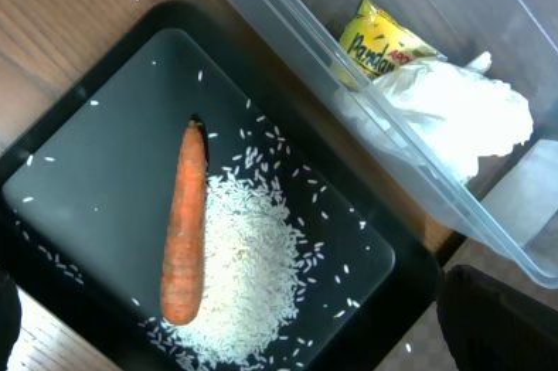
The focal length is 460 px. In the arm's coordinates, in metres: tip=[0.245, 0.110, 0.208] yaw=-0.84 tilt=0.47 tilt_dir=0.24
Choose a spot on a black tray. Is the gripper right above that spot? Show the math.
Black tray: pixel (61, 214)
Where the gripper would land: (147, 164)
Error right in the picture ~ -0.055 m
Error up in the picture ~ -0.031 m
Picture right, in the arm's axes = (cos(yaw), sin(yaw)) = (cos(-0.84), sin(-0.84)) = (0.667, -0.745)
Picture up, in the arm's axes = (-sin(yaw), cos(yaw)) = (0.745, 0.667)
Move = error right * picture right + error up * picture up = -0.055 * (0.667, -0.745) + (-0.031) * (0.745, 0.667) = (-0.060, 0.020) m
Goal = tip + move = (0.245, 0.110) + (-0.060, 0.020) = (0.185, 0.130) m
Length of the move = sqrt((-0.060)**2 + 0.020**2) = 0.063 m
Lined up (within 0.02 m)? 0.063 >= 0.02, so no
